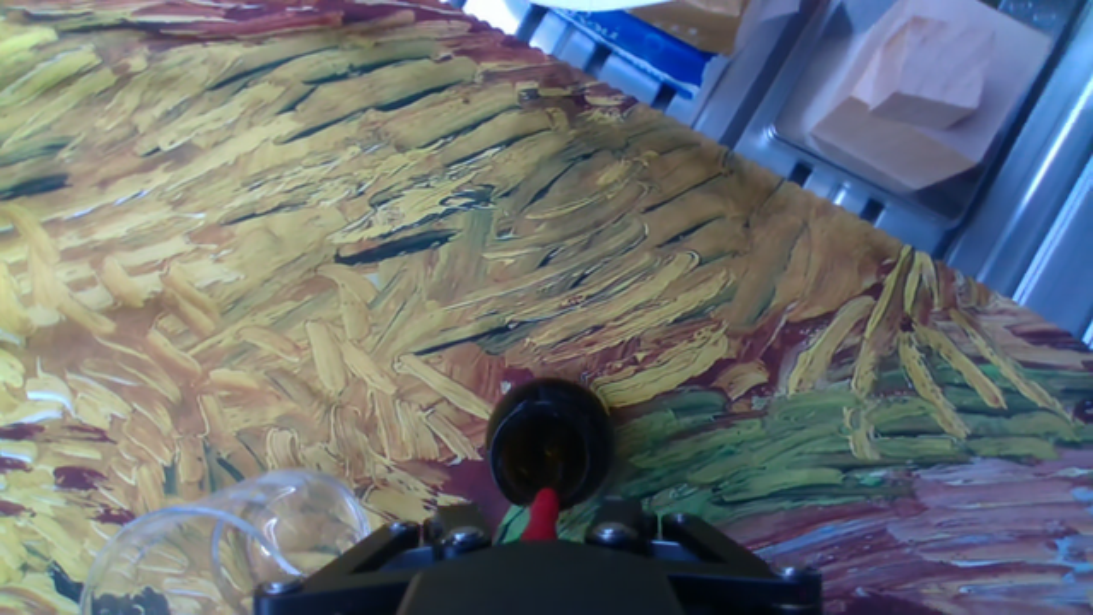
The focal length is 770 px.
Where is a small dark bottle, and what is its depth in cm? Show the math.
Pixel: (550, 448)
Edge pixels: (485, 440), (612, 445)
Size in the image = sqrt((612 - 485)^2 + (445 - 440)^2) = 127 px
Physical size: about 5.2 cm
Distance = focal length * physical size / size in the image = 770 * 5.2 / 127 = 31.5 cm
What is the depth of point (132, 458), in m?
0.402
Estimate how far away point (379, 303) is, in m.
0.400
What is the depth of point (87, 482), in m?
0.403
